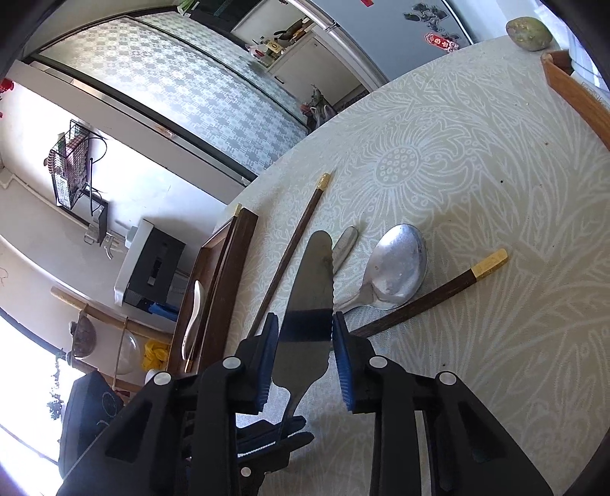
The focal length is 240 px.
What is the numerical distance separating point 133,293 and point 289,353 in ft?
3.425

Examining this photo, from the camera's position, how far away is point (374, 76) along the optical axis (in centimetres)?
57.0

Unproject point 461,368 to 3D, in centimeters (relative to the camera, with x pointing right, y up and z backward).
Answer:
(7.6, -5.4, -8.6)

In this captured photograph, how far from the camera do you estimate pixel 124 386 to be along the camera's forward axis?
3.173ft

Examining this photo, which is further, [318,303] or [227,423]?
[318,303]

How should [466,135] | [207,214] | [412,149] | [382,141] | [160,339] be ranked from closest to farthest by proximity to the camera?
1. [466,135]
2. [412,149]
3. [382,141]
4. [207,214]
5. [160,339]

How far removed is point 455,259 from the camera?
11.3 cm

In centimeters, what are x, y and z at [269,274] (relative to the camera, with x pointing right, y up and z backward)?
(-3.8, -1.8, -25.8)

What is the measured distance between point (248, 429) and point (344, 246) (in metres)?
0.154

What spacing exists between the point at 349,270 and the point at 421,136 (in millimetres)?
137

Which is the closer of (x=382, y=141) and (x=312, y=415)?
(x=312, y=415)

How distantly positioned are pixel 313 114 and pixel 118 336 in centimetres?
205.4

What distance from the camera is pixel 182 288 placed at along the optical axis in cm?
117.2

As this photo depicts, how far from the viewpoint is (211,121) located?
945 millimetres

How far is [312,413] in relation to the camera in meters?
0.135

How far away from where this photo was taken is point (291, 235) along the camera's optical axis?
257 mm

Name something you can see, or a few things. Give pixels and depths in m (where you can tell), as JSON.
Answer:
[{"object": "serrated blade", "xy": [310, 282], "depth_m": 0.123}, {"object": "metal spoon", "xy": [396, 267], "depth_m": 0.121}, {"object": "wooden box", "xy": [571, 88]}]

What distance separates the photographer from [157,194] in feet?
2.507
